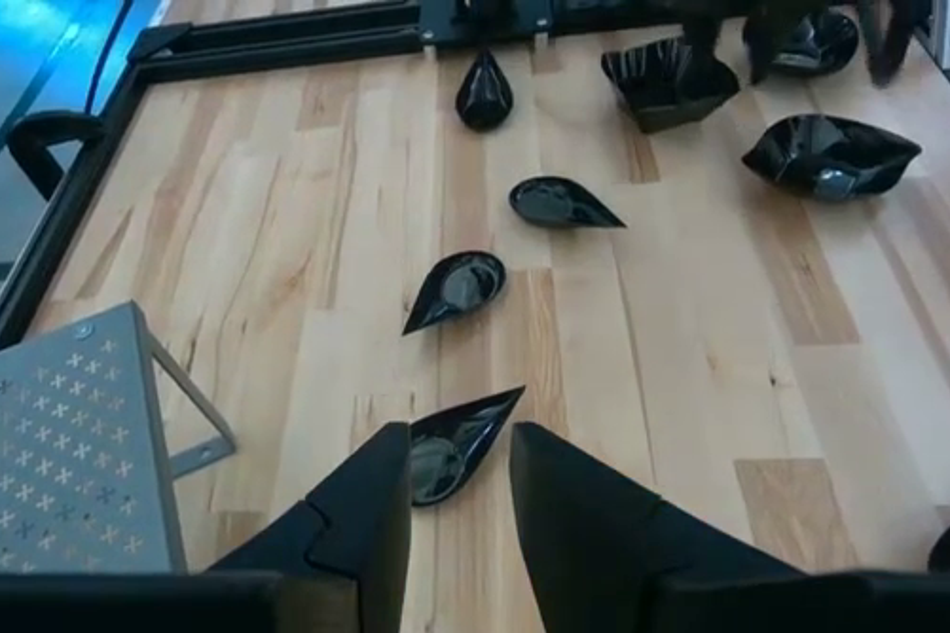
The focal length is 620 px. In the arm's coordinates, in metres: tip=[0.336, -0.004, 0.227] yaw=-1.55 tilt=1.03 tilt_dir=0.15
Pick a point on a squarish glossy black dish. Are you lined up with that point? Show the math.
Squarish glossy black dish: at (835, 160)
Where the gripper would land if lowered straight down: below the image
Offset right in the image: about 0.246 m
Offset up in the image: about 0.309 m
Image right, in the arm's axes = (cos(yaw), sin(yaw)) = (cos(-1.55), sin(-1.55)) = (0.021, -1.000)
Image up, in the arm's axes = (-sin(yaw), cos(yaw)) = (1.000, 0.021)
Move = offset right * image right + offset up * image up = 0.246 * (0.021, -1.000) + 0.309 * (1.000, 0.021) = (0.314, -0.240) m
New position = tip + move = (0.336, -0.004) + (0.314, -0.240) = (0.650, -0.244) m
Distance to move = sqrt(0.314^2 + (-0.240)^2) = 0.395 m
Lined up (within 0.02 m)? 0.395 >= 0.02, so no
